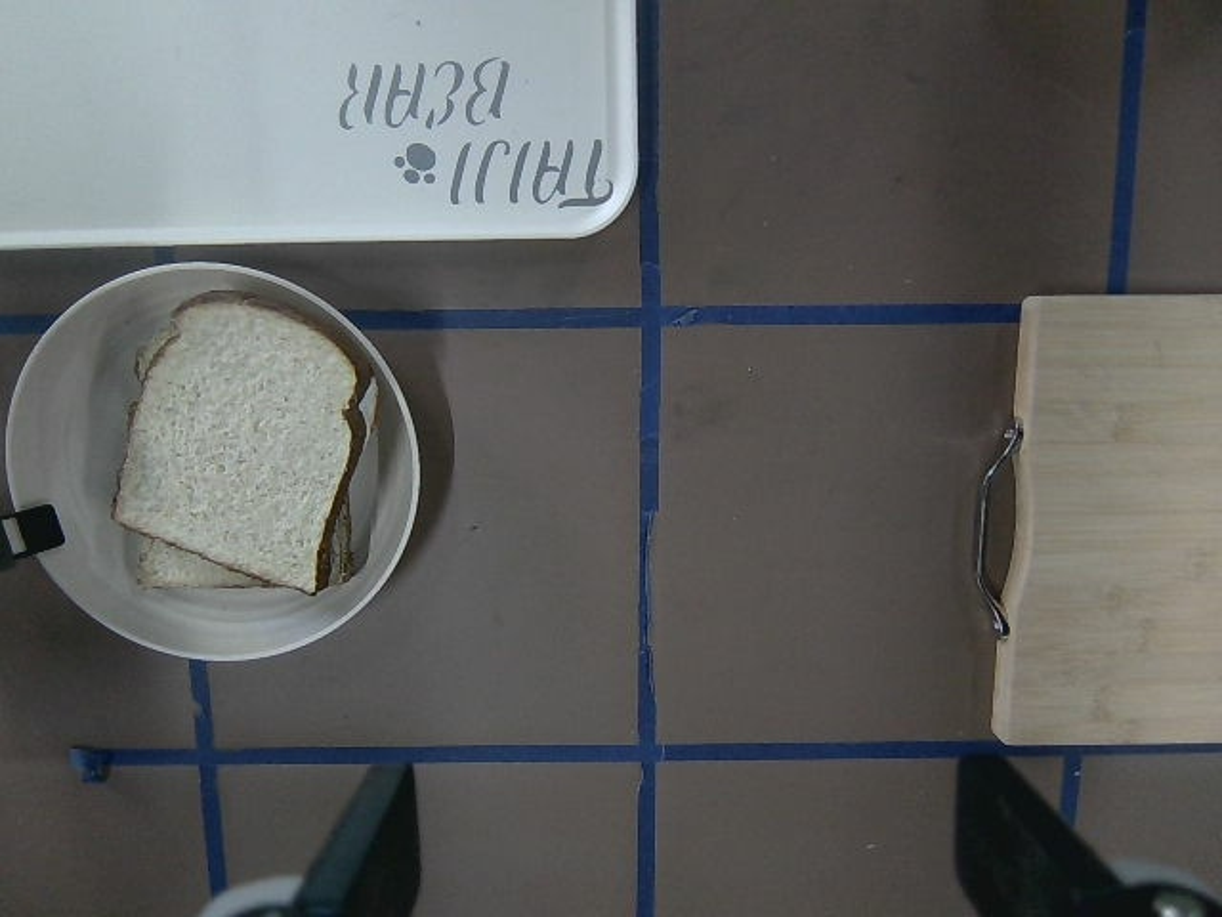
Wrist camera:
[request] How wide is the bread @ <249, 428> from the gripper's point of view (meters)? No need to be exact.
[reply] Close to 0.11 m.
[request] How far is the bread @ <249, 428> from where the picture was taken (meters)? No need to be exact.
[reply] Around 0.43 m.
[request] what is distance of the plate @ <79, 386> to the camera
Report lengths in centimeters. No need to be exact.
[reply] Roughly 45 cm.
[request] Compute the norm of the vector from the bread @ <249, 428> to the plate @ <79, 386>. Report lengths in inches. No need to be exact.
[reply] Looks like 4 in.
